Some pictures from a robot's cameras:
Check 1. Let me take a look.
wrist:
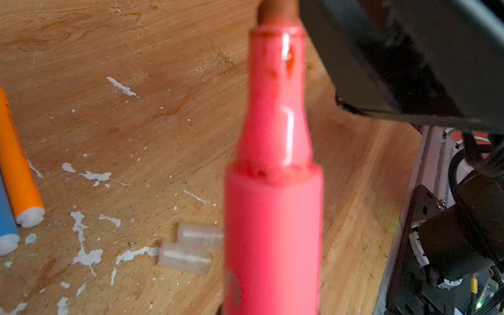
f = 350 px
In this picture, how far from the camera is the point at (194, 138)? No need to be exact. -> 13 inches
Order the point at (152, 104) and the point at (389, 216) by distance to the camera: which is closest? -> the point at (152, 104)
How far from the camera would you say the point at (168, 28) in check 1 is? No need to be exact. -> 15 inches
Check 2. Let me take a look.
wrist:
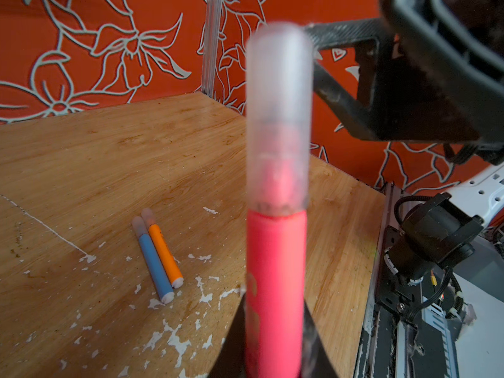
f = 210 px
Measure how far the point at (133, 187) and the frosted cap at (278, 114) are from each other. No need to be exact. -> 16 inches
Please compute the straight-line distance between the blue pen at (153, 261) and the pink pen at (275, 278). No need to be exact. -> 11 inches
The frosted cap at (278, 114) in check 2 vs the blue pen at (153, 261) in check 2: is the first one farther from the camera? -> nope
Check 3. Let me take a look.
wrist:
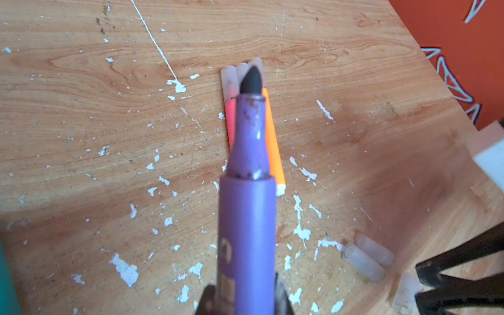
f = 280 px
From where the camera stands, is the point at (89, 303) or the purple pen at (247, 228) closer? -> the purple pen at (247, 228)
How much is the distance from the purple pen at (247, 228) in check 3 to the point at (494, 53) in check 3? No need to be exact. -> 28 inches
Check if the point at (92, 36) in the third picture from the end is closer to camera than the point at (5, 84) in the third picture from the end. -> nope
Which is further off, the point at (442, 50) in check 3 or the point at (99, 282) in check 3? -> the point at (442, 50) in check 3
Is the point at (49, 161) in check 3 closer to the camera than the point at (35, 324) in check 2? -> yep
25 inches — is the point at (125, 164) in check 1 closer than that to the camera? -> yep
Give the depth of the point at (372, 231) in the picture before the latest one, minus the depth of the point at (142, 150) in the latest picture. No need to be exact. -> 10 inches
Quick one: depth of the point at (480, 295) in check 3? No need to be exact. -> 7 inches
